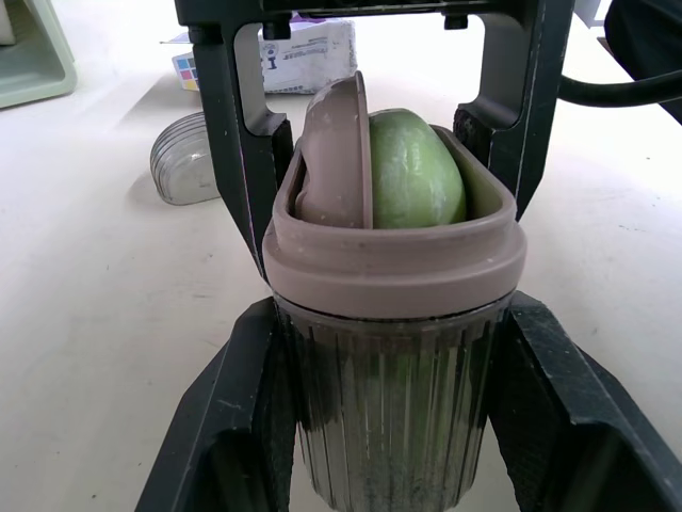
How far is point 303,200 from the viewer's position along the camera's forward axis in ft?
0.231

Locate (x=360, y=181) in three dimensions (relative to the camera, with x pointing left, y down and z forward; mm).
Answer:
(-2, -12, 64)

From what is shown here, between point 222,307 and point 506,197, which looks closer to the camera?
point 506,197

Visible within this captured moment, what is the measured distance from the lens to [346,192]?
65 millimetres

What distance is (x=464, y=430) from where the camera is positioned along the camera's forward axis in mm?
75

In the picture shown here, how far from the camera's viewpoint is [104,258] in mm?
191

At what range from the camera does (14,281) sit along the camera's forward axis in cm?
18.5

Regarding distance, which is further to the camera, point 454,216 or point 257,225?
point 257,225

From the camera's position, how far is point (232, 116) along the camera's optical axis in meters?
0.086

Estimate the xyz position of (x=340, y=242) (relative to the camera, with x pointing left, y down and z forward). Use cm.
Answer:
(0.1, -0.3, 5.6)

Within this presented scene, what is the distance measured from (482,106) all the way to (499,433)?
72 mm

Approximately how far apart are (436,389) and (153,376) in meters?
0.116

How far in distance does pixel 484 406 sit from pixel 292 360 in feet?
0.118

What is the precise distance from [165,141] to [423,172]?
18.8cm

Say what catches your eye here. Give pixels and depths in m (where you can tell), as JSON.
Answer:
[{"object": "green soap bar", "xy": [416, 172], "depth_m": 0.066}, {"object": "soap case", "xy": [389, 353], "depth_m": 0.062}, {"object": "white soap pack", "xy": [310, 54], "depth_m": 0.282}, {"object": "mauve insert", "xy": [336, 149], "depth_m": 0.066}, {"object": "clear lid", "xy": [187, 160]}]

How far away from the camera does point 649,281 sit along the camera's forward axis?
0.537ft

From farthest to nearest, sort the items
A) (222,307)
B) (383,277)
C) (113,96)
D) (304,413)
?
(113,96) > (222,307) > (304,413) > (383,277)

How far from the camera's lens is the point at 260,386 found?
6.1 cm
